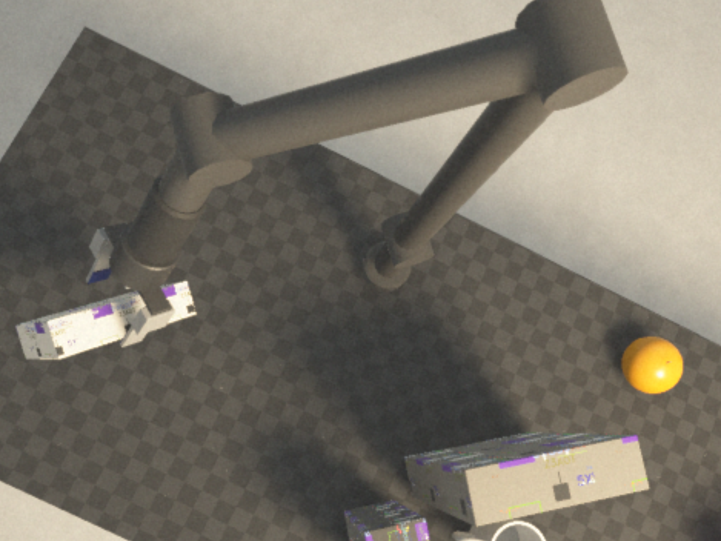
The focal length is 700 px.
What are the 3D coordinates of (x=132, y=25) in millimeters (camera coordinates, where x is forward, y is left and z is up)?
(2069, 659, 707)

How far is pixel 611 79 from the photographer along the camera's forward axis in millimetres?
432

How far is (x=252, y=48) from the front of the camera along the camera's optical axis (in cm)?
210.5

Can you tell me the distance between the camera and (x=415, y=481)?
91.8 centimetres

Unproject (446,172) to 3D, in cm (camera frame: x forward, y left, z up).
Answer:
(63.4, -7.7, 8.7)

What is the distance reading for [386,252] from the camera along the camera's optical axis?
2.952 feet

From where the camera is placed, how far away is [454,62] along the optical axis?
0.454 metres

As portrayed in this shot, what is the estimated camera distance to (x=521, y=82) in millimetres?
443

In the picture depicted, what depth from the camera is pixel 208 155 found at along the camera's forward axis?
0.532 m

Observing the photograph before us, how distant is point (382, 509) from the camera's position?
0.887m

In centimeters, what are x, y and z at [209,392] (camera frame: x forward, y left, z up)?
(95.4, 20.7, -16.8)

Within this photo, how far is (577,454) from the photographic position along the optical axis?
0.699 meters
